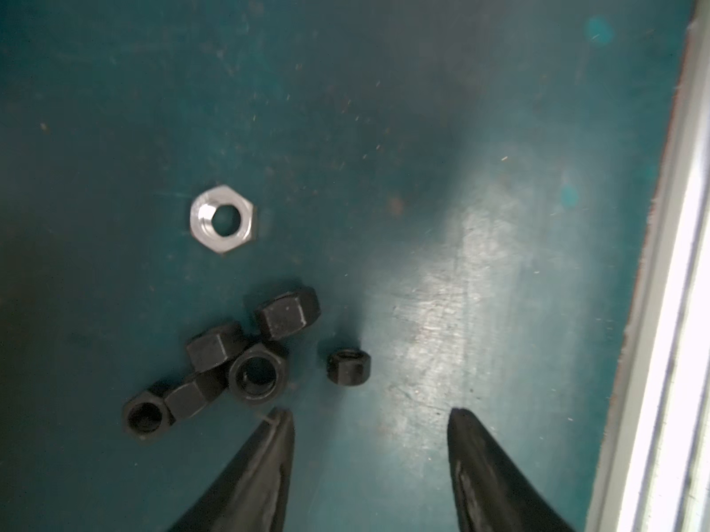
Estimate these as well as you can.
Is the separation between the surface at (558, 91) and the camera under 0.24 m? Yes
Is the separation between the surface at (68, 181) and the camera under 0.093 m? No
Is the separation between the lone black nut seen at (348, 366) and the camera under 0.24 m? Yes
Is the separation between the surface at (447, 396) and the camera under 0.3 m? Yes
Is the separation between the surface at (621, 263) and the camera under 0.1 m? No
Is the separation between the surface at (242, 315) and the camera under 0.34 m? Yes
